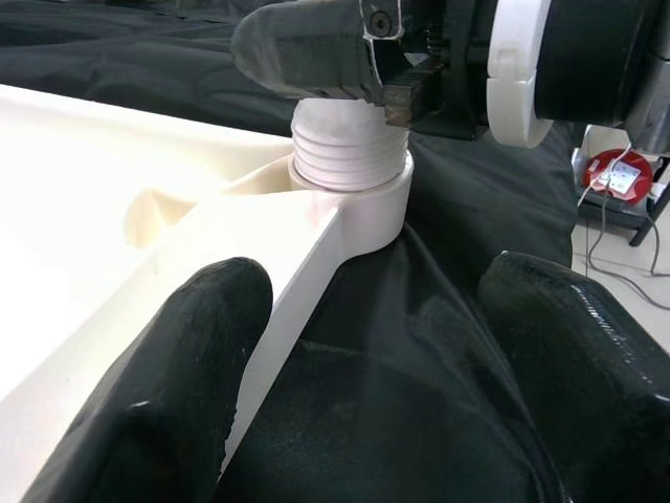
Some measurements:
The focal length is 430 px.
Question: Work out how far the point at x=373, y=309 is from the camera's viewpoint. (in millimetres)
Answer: 167 millimetres

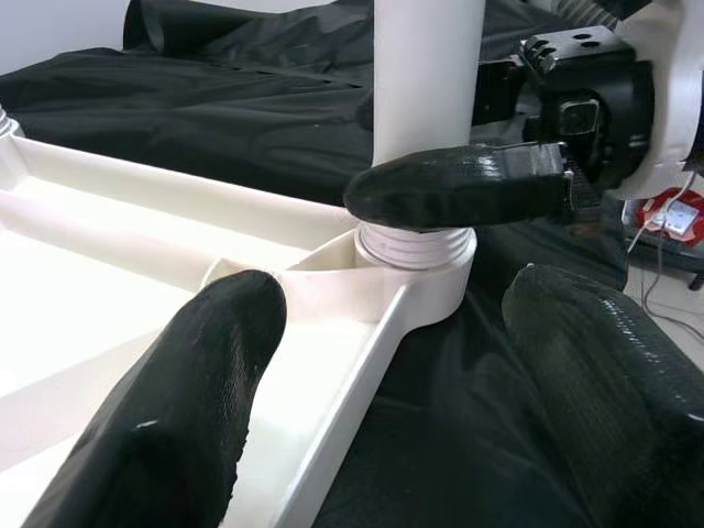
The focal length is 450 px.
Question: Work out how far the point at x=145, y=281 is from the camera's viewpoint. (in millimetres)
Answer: 230 millimetres

